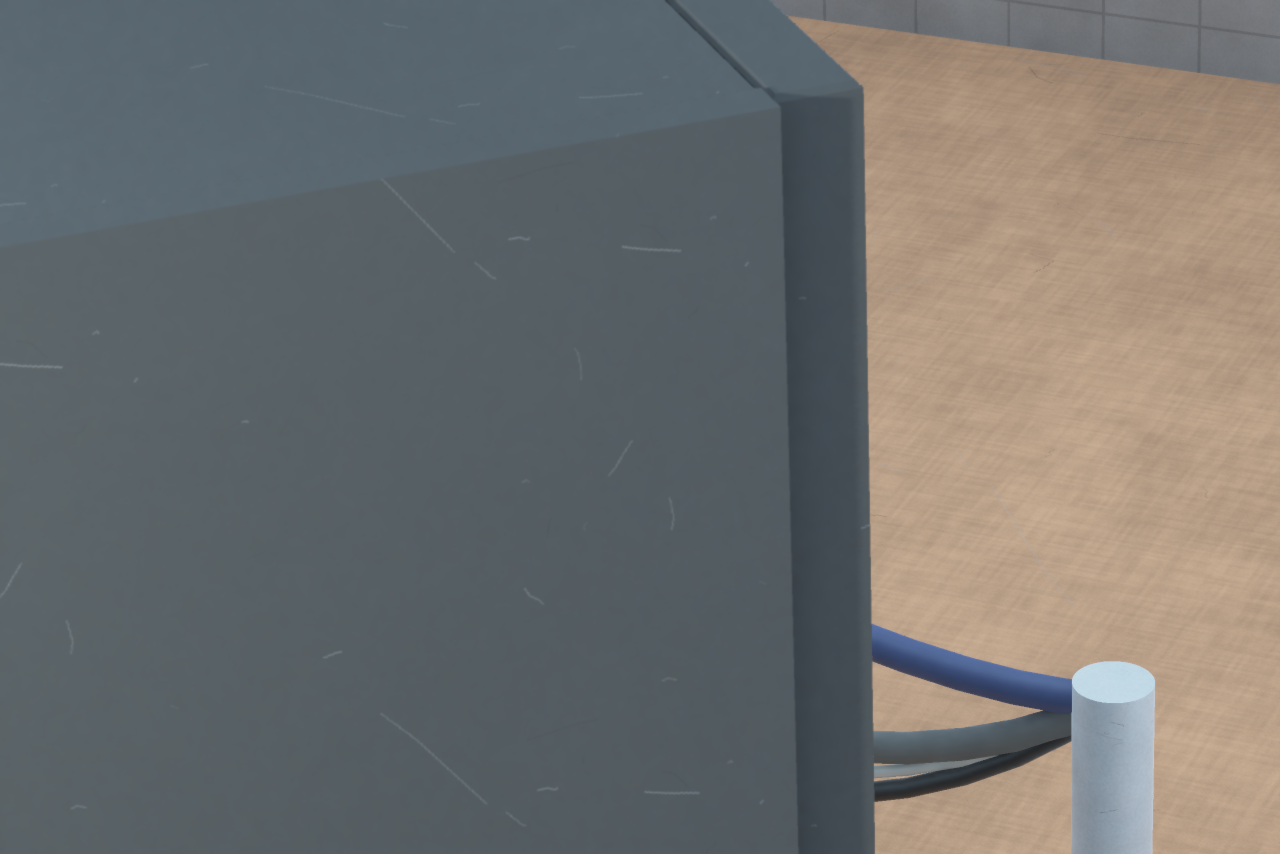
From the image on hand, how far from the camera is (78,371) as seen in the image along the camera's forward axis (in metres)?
0.644

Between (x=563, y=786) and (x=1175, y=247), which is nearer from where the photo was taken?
(x=563, y=786)

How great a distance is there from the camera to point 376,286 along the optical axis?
0.654 meters

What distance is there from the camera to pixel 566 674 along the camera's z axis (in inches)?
27.24

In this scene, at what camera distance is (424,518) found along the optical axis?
0.672m

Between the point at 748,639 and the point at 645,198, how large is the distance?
0.075 m

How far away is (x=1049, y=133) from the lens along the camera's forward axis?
1865 millimetres

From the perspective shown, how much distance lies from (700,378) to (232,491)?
7.0 centimetres

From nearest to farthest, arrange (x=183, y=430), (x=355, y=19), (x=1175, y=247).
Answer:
(x=183, y=430) < (x=355, y=19) < (x=1175, y=247)

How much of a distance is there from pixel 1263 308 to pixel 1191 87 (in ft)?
0.668

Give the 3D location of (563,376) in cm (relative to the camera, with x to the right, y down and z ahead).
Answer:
(-1.1, -0.7, 67.0)

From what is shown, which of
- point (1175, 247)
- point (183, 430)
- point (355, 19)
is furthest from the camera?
point (1175, 247)

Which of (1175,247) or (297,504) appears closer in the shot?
(297,504)

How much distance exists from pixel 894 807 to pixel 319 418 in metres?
0.784

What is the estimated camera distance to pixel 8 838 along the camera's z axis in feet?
2.201

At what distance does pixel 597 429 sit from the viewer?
676 mm

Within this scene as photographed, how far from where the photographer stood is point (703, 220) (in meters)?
0.668

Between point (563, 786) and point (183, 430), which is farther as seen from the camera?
point (563, 786)

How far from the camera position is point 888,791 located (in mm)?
1153

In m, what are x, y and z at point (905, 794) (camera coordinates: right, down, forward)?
(0.064, 0.089, 1.150)

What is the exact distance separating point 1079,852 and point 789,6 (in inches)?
35.53

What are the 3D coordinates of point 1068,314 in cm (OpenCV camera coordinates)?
(15.5, -4.1, 172.1)

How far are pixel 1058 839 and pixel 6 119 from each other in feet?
2.569
